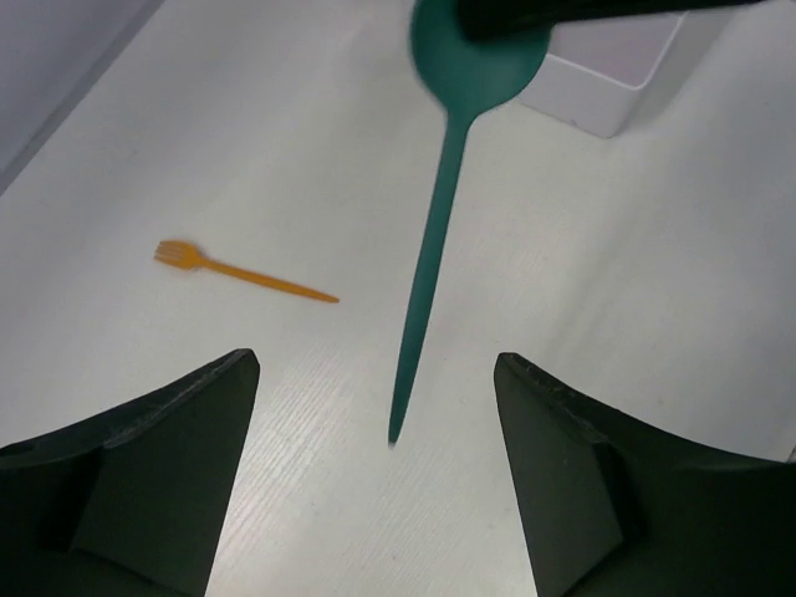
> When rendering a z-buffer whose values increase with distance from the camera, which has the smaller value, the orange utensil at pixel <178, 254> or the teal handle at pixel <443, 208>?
The teal handle.
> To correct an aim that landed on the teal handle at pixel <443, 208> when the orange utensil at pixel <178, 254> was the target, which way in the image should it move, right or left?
Left.
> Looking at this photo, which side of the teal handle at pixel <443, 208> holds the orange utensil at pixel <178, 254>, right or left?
Left.
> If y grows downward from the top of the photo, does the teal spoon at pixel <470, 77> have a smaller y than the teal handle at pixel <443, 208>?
Yes.
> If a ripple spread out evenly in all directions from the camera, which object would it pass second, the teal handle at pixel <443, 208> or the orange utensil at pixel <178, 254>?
The orange utensil.
